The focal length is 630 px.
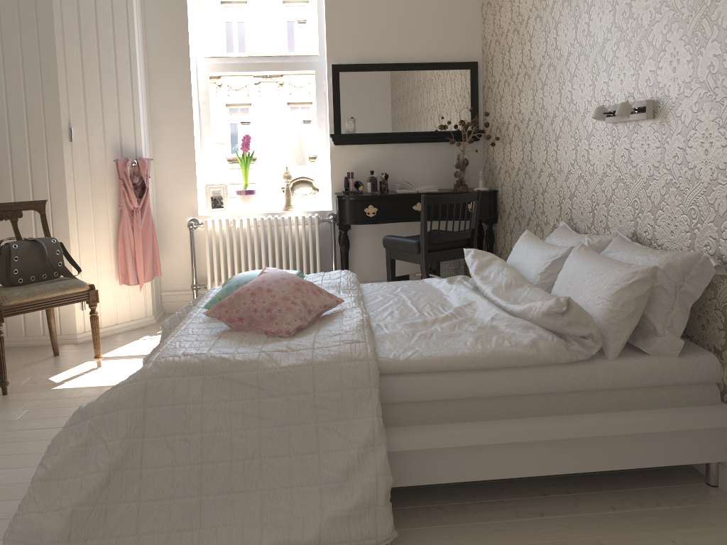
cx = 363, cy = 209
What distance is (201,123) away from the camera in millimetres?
4671

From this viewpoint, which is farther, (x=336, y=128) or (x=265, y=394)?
(x=336, y=128)

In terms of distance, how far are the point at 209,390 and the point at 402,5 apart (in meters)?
3.38

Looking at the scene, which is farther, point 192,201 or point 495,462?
point 192,201

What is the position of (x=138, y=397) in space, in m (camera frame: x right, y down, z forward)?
(-0.64, 0.54, 1.79)

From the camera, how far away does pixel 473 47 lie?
178 inches

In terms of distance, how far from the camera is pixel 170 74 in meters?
4.36

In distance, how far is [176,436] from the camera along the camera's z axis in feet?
5.77

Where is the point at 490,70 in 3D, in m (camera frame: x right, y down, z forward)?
(0.88, -0.96, 4.34)

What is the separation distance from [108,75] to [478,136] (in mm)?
2523

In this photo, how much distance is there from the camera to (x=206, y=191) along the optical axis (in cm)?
449

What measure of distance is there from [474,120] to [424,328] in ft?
7.26

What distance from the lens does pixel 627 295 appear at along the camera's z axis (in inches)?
78.0

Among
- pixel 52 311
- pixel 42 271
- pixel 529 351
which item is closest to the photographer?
pixel 529 351

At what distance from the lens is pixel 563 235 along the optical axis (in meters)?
2.83

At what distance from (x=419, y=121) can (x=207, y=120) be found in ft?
5.15

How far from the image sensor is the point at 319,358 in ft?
6.06

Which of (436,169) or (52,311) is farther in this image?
(436,169)

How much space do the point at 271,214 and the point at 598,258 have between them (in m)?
2.73

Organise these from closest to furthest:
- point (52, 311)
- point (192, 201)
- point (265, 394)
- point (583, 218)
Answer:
point (265, 394)
point (583, 218)
point (52, 311)
point (192, 201)

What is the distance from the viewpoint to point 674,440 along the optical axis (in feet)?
6.36

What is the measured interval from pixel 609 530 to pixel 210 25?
161 inches

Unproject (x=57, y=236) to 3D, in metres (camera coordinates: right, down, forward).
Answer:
(-1.84, 0.16, 3.76)
